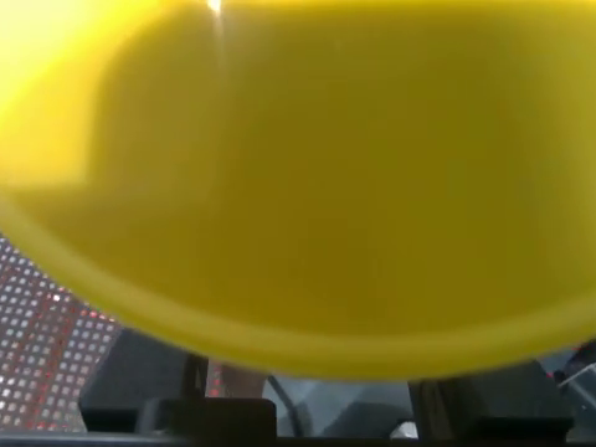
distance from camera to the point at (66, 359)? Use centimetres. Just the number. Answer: 38.9
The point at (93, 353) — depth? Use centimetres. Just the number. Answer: 39.8
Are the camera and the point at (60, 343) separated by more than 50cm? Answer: no
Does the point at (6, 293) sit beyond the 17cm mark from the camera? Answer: yes
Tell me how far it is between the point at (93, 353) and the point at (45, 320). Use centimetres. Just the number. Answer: 6.2
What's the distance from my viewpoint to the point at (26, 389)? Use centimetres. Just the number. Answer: 37.0
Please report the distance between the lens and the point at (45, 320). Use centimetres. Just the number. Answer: 39.9
